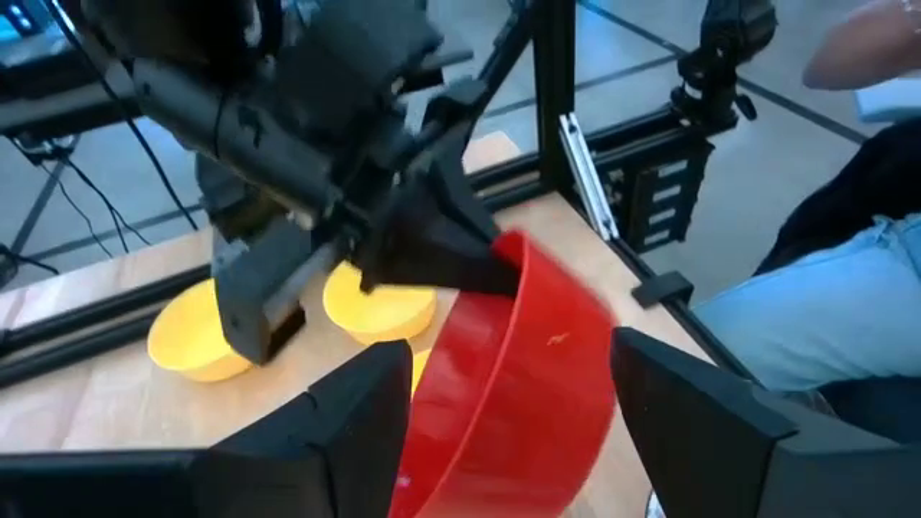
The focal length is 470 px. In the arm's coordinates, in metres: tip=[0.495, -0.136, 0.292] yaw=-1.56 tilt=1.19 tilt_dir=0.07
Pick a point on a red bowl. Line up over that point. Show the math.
Red bowl: at (513, 400)
Spot straight below the gripper: (518, 425)
Gap right in the picture ~ -0.001 m
Gap up in the picture ~ 0.005 m
Picture right, in the arm's axes = (cos(yaw), sin(yaw)) = (cos(-1.56), sin(-1.56)) = (0.011, -1.000)
Picture up, in the arm's axes = (-sin(yaw), cos(yaw)) = (1.000, 0.011)
Move = gap right * picture right + gap up * picture up = -0.001 * (0.011, -1.000) + 0.005 * (1.000, 0.011) = (0.005, 0.001) m
Target = tip + move = (0.495, -0.136) + (0.005, 0.001) = (0.500, -0.135) m
Distance to move = sqrt(0.005**2 + 0.001**2) = 0.005 m
Lined up before the move (within 0.02 m)? 0.005 < 0.02, so yes
